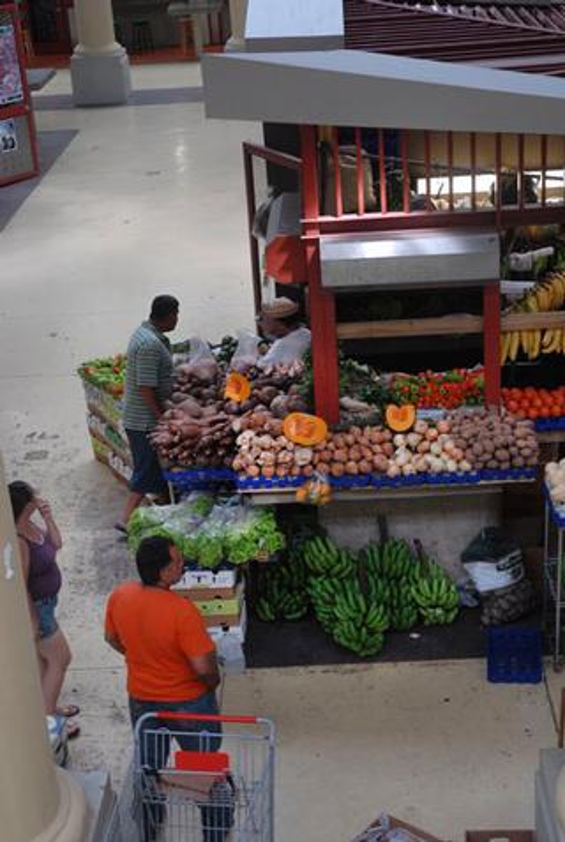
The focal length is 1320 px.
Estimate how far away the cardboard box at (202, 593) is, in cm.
778.1
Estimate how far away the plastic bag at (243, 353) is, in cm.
932.8
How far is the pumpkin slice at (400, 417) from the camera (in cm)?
809.4
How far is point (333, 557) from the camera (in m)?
8.24
